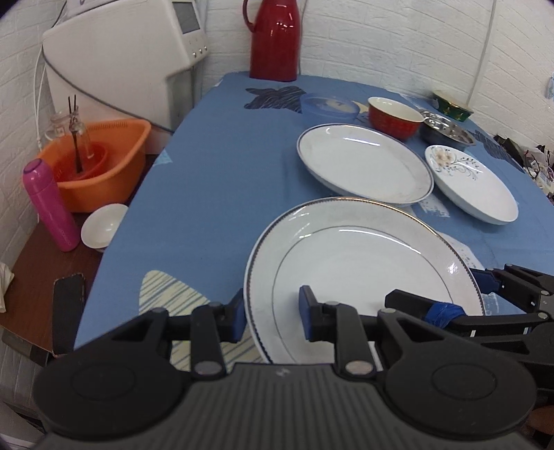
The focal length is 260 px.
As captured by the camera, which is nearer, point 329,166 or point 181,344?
point 181,344

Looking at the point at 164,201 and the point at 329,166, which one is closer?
the point at 164,201

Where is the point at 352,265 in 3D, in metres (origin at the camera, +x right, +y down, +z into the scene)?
(0.050, 0.027, 0.190)

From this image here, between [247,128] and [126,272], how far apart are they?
279 millimetres

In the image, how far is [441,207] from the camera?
29.4cm

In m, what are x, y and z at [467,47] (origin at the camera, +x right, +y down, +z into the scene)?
(0.639, -0.644, 0.563)

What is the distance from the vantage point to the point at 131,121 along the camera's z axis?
529 millimetres

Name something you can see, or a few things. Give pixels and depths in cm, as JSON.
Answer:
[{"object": "table", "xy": [215, 194], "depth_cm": 26.3}, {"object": "gold-rimmed plate", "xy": [360, 263], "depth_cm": 19.1}]

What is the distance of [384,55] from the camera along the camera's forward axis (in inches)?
25.28

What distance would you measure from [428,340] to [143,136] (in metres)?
0.59

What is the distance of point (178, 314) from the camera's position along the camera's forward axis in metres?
0.17

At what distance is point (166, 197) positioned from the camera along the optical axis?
0.25m

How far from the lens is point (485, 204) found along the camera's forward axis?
312 millimetres

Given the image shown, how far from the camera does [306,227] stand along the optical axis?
7.57 inches

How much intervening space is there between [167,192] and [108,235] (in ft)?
0.82

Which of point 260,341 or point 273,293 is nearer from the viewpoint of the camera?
point 260,341

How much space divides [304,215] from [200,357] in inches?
5.54

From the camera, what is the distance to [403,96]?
2.314 feet
